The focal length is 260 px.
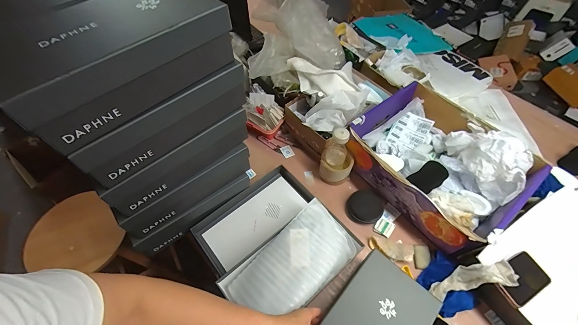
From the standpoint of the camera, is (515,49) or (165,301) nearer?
(165,301)

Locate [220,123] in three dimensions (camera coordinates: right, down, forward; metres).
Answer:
(-0.138, -0.078, 0.518)

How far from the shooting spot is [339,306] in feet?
1.668

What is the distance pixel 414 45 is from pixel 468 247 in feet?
2.814

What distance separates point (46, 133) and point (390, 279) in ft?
2.005

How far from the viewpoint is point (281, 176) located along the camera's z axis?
2.546 feet

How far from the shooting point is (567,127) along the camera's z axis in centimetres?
85.6

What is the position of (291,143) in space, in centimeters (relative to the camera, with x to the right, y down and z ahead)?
(0.7, -6.2, 84.8)

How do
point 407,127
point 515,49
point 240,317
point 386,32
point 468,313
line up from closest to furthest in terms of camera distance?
1. point 240,317
2. point 468,313
3. point 407,127
4. point 386,32
5. point 515,49

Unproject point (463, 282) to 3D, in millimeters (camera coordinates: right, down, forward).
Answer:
(381, 261, 561)

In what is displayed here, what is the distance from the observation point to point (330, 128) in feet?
2.361

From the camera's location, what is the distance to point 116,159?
0.392 m

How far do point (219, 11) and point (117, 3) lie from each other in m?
0.189

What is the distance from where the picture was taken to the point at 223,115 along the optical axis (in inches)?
20.36

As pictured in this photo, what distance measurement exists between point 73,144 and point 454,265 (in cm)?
76.5

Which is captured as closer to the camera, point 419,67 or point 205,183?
point 205,183

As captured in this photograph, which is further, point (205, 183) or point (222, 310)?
point (205, 183)

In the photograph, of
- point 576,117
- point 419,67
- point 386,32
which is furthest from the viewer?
point 576,117

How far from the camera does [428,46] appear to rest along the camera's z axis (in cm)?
109.7

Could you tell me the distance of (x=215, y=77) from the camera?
44.7 centimetres

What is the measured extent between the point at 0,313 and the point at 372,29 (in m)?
1.412

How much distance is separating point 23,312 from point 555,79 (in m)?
2.812

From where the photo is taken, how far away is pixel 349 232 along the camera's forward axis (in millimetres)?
601
